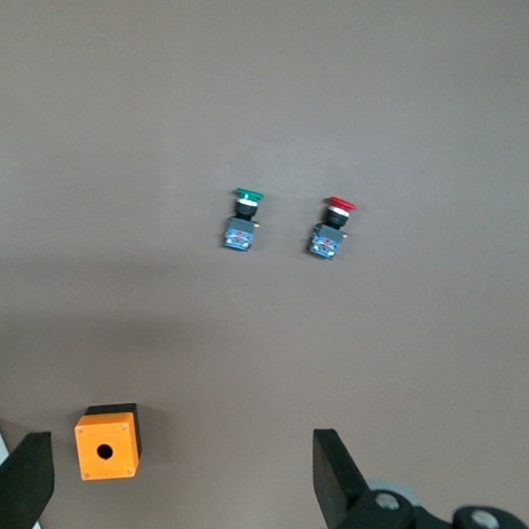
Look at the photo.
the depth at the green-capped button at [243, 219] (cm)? It's 58.2 cm away.
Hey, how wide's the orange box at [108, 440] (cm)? 8.2 cm or so.
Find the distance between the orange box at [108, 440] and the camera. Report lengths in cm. Around 58.0 cm.
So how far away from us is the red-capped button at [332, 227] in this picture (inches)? Approximately 22.8 in.
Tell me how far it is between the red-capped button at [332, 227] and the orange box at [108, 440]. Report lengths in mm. Straight line: 406 mm.
